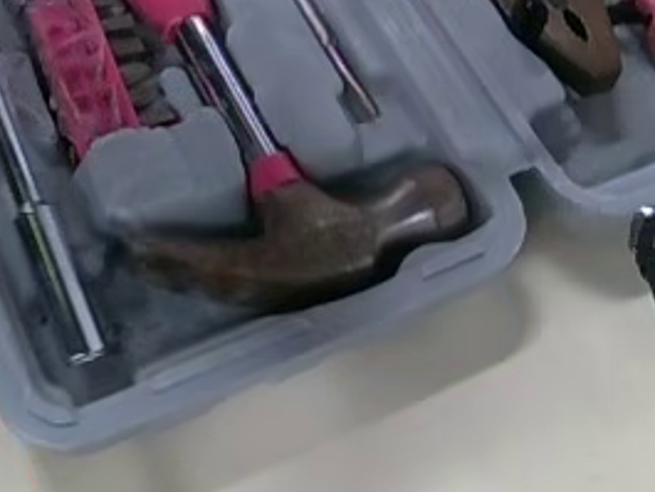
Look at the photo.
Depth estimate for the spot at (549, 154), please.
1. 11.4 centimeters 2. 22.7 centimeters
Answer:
2.
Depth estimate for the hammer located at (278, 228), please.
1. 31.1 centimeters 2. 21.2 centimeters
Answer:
2.
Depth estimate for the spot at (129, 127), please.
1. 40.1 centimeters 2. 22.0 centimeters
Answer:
2.
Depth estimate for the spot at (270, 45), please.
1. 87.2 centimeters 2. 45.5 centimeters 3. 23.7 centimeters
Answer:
3.
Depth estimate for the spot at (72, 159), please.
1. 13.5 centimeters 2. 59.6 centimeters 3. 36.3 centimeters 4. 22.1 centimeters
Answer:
4.
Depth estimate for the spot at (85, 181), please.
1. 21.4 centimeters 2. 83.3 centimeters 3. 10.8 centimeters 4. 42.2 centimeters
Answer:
1.
